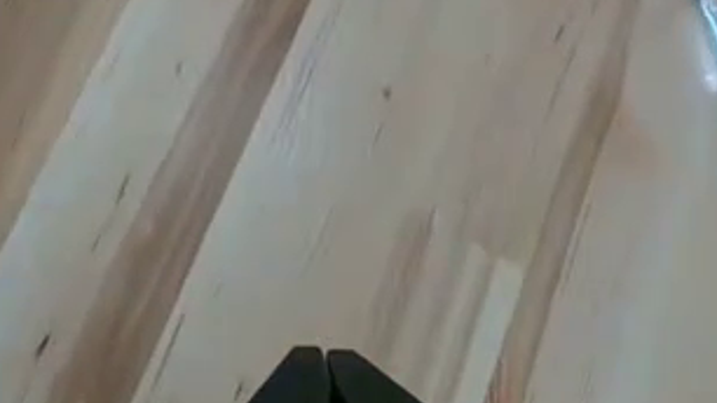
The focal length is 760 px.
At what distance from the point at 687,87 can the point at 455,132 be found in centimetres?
8.4

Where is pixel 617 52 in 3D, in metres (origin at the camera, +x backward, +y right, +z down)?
(-0.249, 0.079, -0.045)

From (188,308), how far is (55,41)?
0.076m

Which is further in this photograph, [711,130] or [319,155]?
[711,130]

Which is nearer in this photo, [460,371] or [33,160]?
[33,160]

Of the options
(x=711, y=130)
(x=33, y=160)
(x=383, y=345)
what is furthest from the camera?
(x=711, y=130)

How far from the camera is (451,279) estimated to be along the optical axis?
0.213 metres

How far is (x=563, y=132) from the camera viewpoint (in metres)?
0.236

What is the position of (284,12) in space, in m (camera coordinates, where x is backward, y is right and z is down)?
(-0.213, -0.021, -0.052)

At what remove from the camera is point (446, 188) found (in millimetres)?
218

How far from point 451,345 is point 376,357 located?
0.022 m

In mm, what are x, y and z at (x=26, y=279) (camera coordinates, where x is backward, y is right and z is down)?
(-174, -80, 19)

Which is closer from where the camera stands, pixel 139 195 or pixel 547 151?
pixel 139 195

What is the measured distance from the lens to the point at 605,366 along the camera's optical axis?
0.223 m

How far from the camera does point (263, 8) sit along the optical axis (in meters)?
0.211

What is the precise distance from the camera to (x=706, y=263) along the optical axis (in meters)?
0.243

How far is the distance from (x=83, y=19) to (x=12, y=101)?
2.9 cm

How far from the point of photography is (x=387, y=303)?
0.204 meters

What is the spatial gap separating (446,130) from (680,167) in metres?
0.079

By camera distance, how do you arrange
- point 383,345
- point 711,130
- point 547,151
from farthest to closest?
point 711,130
point 547,151
point 383,345

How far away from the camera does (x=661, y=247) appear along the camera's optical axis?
0.784ft

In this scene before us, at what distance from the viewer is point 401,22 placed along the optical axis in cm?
22.5

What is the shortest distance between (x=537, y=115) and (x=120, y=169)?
122mm
